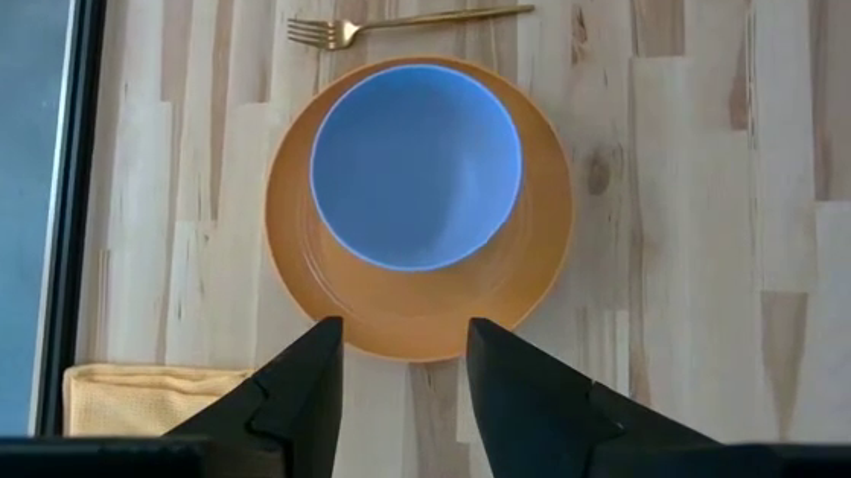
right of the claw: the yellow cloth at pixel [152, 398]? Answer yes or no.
no
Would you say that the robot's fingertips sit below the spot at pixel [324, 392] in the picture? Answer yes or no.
no
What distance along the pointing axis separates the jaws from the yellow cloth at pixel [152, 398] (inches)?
10.6 inches
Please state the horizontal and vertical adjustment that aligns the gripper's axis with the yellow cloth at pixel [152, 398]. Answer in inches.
8.0 inches left, then 8.2 inches down
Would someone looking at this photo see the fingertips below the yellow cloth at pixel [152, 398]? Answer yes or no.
no
